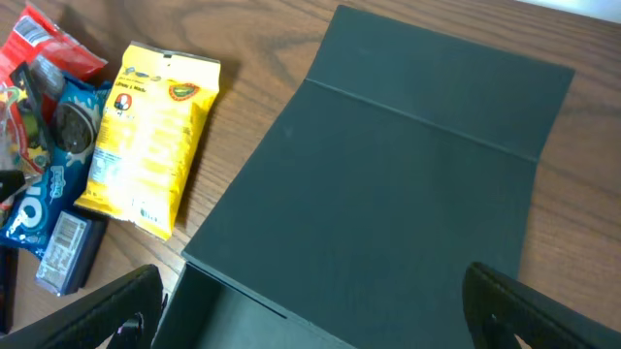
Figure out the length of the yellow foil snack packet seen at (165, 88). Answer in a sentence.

The actual length of the yellow foil snack packet seen at (165, 88) is close to 16.9 cm.

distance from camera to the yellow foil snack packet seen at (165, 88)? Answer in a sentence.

The distance between the lens and the yellow foil snack packet seen at (165, 88) is 29.1 cm.

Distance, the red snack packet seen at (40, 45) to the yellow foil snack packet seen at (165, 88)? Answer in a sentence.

In the real scene, the red snack packet seen at (40, 45) and the yellow foil snack packet seen at (165, 88) are separated by 14.9 cm, point to point.

